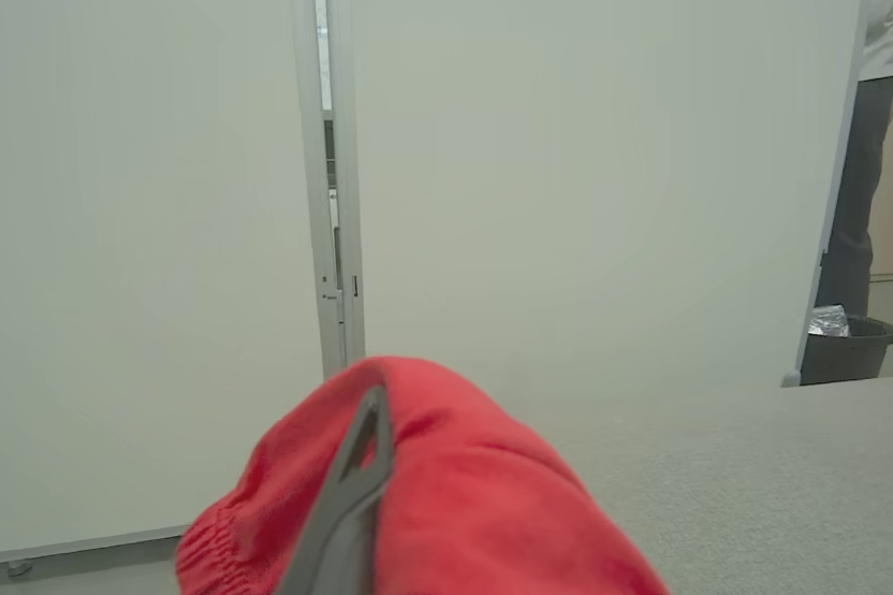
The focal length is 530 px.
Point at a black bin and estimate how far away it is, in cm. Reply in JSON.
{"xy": [839, 358], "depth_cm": 114.4}
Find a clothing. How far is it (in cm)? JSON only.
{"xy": [844, 277], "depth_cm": 125.4}
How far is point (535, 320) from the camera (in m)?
0.974
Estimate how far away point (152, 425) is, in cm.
88.2
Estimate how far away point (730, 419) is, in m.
0.576
